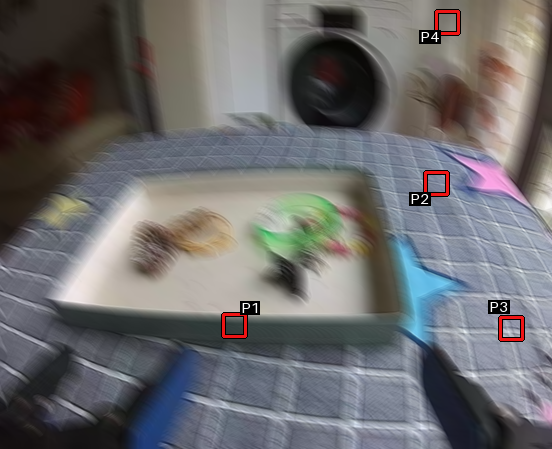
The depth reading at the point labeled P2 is 38.2 cm.
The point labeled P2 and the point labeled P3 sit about 23.9 cm from each other.
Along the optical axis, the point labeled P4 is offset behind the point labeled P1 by 90.3 cm.
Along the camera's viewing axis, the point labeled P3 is 19.1 cm out.
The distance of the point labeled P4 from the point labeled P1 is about 161.8 cm.
